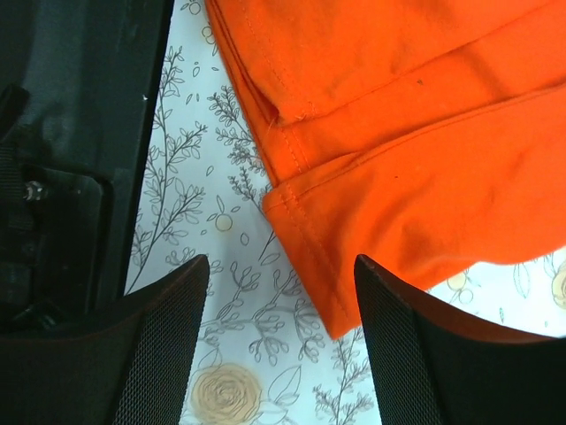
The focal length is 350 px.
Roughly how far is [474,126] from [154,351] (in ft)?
0.57

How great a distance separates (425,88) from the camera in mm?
176

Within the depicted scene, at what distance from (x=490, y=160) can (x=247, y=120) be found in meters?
0.12

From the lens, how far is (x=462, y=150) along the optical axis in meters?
0.17

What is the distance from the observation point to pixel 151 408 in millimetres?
87

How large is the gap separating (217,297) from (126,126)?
3.98 inches

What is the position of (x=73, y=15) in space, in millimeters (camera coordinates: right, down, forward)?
(-105, -100, 171)

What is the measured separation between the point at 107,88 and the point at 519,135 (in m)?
0.21

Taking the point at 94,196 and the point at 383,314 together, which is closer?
the point at 383,314

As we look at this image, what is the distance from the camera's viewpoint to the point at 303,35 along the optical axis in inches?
6.69

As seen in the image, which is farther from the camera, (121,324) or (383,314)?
(383,314)

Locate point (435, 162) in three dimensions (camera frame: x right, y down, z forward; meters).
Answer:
(0.075, -0.027, 0.171)

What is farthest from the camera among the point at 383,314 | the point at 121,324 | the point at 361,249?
the point at 361,249

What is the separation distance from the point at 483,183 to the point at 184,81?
0.16 m

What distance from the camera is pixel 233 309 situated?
187 mm

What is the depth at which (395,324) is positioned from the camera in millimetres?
93

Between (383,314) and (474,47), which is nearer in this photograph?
(383,314)

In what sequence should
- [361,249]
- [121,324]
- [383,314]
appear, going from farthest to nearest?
[361,249] → [383,314] → [121,324]

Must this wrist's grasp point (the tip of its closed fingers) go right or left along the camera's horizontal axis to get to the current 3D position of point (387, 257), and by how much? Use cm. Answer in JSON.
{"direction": "right", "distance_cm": 5.4}

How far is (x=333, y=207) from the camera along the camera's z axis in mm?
167

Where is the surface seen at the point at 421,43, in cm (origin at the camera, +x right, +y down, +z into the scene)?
(6.8, -8.5, 17.0)

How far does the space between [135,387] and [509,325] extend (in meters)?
0.20

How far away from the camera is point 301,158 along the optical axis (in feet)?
0.58

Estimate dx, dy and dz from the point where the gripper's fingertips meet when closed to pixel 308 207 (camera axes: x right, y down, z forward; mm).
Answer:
(13, -23, 19)

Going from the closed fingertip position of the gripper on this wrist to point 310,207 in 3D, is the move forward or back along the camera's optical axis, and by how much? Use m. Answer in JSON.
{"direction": "forward", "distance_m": 0.019}

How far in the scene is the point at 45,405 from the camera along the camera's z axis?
0.05 metres

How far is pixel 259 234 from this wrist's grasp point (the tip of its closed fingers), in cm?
3.7
